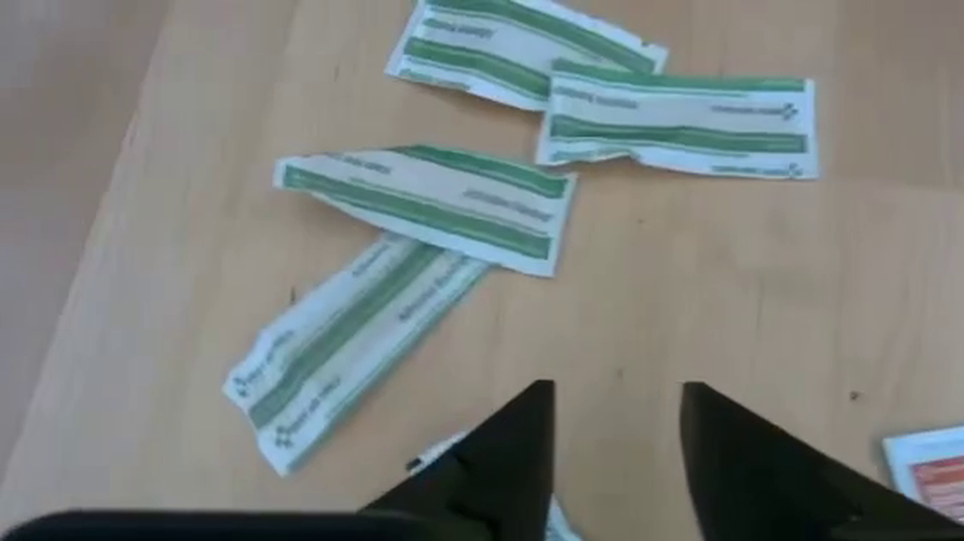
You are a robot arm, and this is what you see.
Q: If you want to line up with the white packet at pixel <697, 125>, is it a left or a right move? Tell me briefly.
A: Looks like right.
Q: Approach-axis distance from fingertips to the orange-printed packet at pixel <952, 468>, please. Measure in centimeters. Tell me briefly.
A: About 2.8 centimeters.
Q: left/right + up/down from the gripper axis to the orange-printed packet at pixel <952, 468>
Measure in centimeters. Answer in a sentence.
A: It's 9.7 centimeters to the right and 3.4 centimeters down.
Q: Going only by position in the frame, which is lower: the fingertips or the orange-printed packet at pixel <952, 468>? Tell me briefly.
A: In the frame, the orange-printed packet at pixel <952, 468> appears lower than the fingertips.
